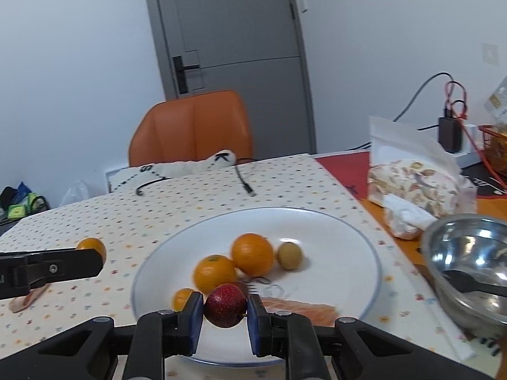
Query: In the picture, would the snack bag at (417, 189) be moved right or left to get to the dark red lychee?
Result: left
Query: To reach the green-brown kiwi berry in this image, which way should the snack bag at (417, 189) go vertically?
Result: down
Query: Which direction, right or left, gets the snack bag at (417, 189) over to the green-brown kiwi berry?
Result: left
